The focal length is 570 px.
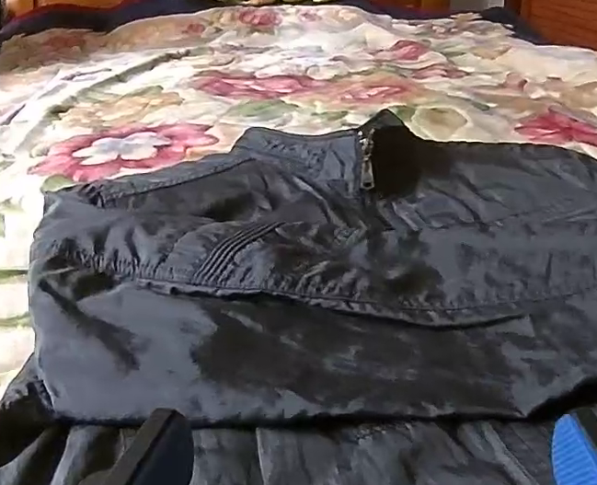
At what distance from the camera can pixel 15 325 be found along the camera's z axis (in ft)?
1.03

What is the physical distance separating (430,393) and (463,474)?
4.7cm

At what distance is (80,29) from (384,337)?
53.72 inches

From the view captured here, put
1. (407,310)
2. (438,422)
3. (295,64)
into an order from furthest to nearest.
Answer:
(295,64) > (407,310) > (438,422)

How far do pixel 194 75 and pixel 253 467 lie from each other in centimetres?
81.1

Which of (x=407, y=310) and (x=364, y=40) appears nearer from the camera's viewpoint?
(x=407, y=310)

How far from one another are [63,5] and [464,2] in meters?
1.34

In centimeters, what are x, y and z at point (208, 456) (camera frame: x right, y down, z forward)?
(-3.8, 8.6, 21.7)

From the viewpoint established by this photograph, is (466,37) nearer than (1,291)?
No

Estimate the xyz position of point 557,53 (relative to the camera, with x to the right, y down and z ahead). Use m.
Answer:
(0.476, -0.363, 0.946)

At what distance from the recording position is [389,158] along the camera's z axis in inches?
18.08

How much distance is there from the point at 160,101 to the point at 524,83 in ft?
1.85

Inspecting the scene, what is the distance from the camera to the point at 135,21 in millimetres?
1341

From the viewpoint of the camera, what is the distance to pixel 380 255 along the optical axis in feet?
1.08

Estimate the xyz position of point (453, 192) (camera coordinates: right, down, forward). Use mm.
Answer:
(120, -40, 434)

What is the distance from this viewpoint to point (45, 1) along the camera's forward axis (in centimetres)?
148.7

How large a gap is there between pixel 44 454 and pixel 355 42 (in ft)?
3.97

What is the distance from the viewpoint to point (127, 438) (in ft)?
0.73

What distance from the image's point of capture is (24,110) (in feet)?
2.55

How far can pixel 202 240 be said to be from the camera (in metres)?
0.33

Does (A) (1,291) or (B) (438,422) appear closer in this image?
(B) (438,422)

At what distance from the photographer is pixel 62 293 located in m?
0.28

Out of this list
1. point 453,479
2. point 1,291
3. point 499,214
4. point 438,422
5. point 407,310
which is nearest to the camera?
point 453,479
